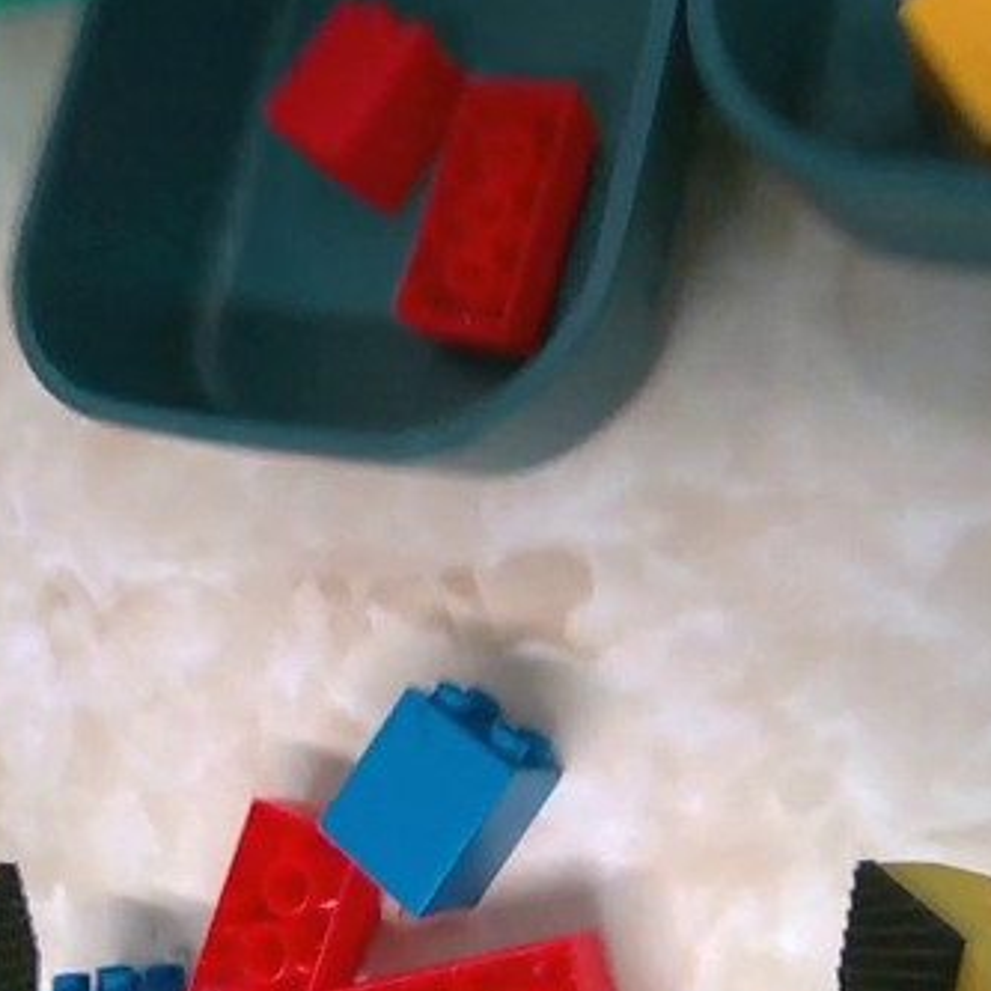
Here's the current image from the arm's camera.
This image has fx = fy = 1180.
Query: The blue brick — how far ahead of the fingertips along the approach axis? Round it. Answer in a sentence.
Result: That'd be 13 centimeters.
